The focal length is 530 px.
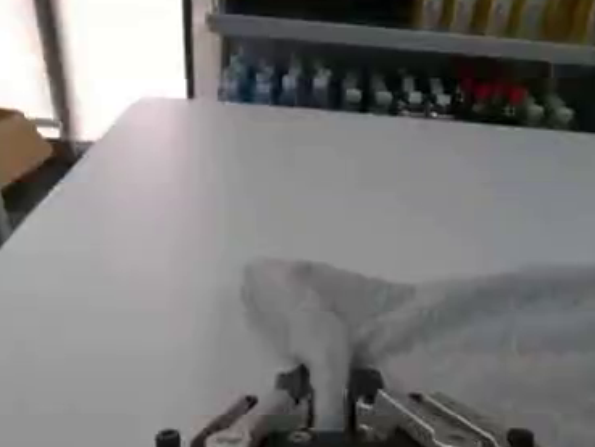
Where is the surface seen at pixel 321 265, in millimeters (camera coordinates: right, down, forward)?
(12, 21, 269)

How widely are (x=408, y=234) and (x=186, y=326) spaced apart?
0.155 meters

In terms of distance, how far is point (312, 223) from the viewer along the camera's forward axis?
0.341 meters

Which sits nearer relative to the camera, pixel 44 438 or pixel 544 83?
pixel 44 438

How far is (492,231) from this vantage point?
0.346 meters

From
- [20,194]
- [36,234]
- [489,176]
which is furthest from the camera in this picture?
[20,194]

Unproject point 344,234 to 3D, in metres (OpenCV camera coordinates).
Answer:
(0.029, 0.007, 0.332)

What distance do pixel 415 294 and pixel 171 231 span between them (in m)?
0.151

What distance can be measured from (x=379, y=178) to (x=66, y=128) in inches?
76.89

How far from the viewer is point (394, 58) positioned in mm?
1454

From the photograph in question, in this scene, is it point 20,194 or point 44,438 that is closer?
point 44,438

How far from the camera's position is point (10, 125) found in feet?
5.976

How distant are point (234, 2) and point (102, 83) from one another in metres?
0.980

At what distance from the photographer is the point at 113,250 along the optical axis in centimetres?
30.2

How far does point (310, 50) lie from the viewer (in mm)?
1426

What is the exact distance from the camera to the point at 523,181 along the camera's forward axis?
41.1 centimetres

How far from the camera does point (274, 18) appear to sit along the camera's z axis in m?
1.170

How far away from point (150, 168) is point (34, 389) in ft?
0.682

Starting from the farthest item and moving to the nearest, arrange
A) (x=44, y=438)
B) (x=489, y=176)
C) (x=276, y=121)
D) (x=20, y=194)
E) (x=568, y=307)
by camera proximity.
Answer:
1. (x=20, y=194)
2. (x=276, y=121)
3. (x=489, y=176)
4. (x=568, y=307)
5. (x=44, y=438)

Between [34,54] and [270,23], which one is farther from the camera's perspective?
[34,54]

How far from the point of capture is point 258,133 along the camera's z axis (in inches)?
18.07

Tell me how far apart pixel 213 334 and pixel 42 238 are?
0.132 m

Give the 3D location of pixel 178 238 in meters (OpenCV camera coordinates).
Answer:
(-0.071, 0.009, 0.317)
